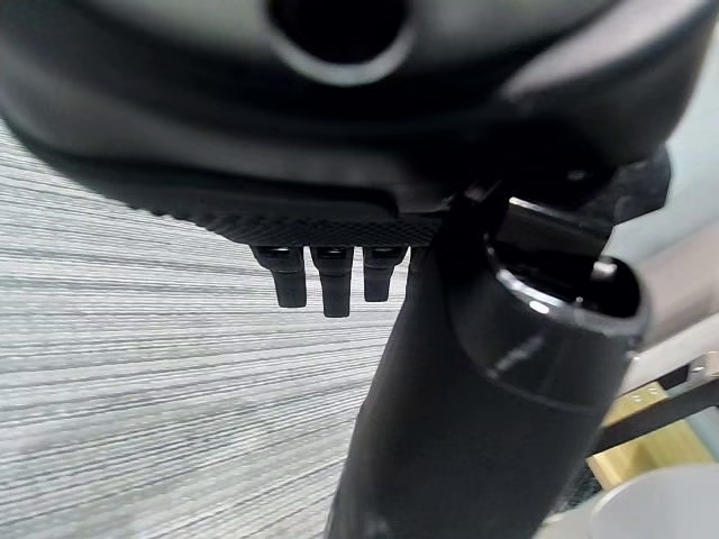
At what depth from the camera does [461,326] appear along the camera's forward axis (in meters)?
0.065

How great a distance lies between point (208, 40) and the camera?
0.042 meters

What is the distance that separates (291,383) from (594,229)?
33.2cm

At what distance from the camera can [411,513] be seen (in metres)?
0.079

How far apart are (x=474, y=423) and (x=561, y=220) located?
0.041m

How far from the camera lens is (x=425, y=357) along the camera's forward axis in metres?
0.070

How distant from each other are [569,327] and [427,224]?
0.036 m

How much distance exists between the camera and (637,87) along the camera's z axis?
0.157 feet

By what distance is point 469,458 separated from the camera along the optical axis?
0.227ft

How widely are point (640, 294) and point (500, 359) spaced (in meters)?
0.028

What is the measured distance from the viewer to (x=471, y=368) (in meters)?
0.064

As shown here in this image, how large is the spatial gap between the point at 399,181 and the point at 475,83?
20 mm

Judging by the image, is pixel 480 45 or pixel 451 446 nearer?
pixel 480 45

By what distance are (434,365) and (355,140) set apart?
0.146 ft

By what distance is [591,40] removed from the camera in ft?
0.142

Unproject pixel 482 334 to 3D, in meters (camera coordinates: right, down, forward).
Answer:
(0.020, 0.009, 0.063)

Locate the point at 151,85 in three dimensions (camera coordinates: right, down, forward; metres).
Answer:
(-0.030, -0.026, 0.045)

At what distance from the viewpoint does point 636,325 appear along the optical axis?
5.7 centimetres

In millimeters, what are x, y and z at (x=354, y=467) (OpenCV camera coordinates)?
(-6, 49, 91)

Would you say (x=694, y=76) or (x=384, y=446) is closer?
(x=694, y=76)
